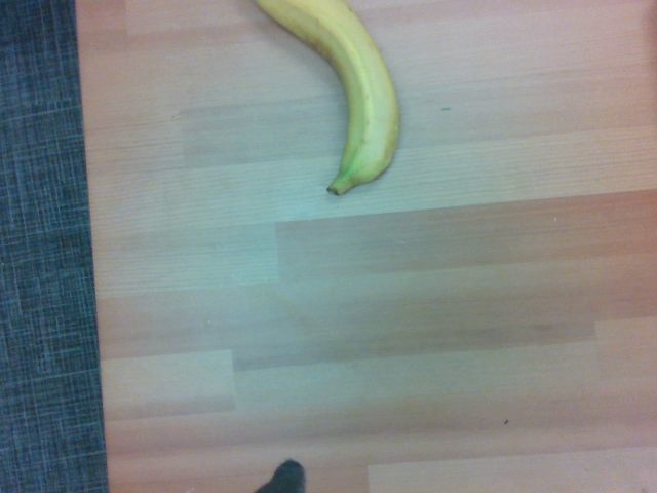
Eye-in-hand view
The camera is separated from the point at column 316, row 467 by forty-three centimetres.
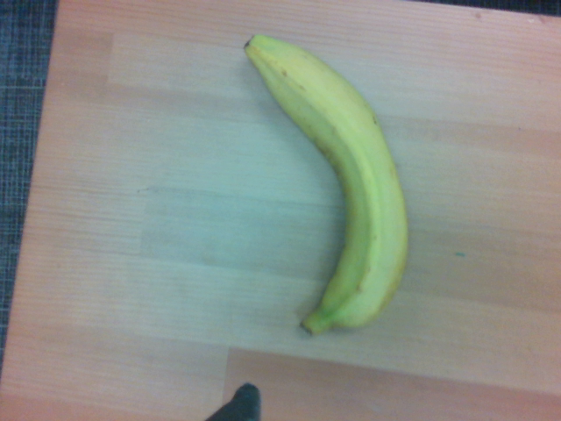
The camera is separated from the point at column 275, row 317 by thirty-one centimetres.
